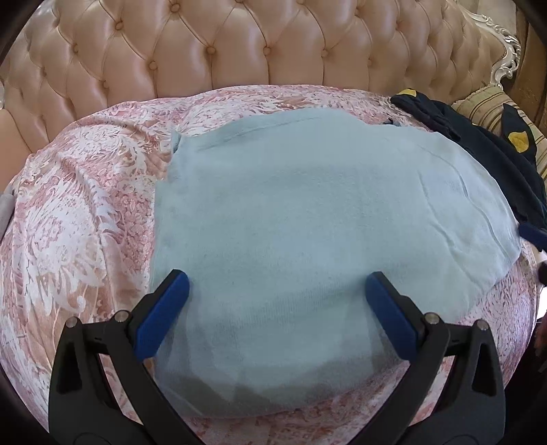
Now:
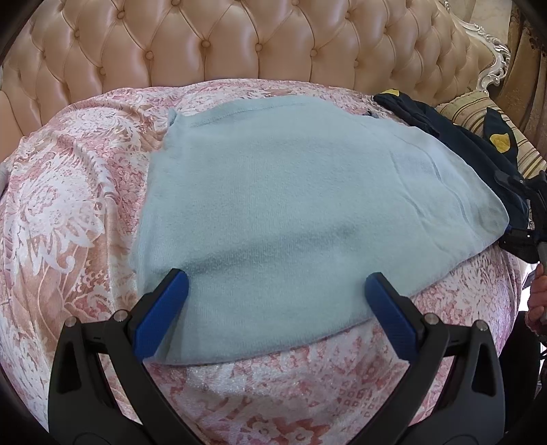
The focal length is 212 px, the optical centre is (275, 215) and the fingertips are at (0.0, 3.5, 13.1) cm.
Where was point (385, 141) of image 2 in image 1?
[411, 158]
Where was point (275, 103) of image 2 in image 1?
[289, 119]
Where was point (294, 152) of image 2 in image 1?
[312, 179]
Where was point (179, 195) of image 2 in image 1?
[187, 236]
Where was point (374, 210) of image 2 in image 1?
[403, 248]
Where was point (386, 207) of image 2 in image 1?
[416, 242]
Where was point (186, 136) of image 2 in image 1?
[193, 162]
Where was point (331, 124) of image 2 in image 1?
[352, 140]
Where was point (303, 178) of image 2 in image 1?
[324, 212]
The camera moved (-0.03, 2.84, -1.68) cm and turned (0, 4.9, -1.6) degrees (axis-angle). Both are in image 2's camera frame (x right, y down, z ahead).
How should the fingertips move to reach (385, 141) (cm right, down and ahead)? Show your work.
Same point in image 1: (411, 158)
Lens distortion: too large to triangulate
Depth ≈ 21.0 cm
Right of the camera ≈ 12.7 cm
Down from the camera ≈ -8.6 cm
Offset = (right, down, depth) - fingertips = (12.7, -8.6, 21.0) - (0.0, 3.5, 13.1) = (12.7, -12.1, 7.9) cm
Between the fingers? no
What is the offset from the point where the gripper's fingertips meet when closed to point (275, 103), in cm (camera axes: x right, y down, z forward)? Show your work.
Same point in image 1: (289, 119)
Lens distortion: too large to triangulate
Depth ≈ 22.7 cm
Right of the camera ≈ 0.0 cm
Down from the camera ≈ -13.3 cm
Offset = (right, down, depth) - fingertips = (0.0, -13.3, 22.7) - (0.0, 3.5, 13.1) = (0.0, -16.8, 9.6) cm
Between the fingers? no
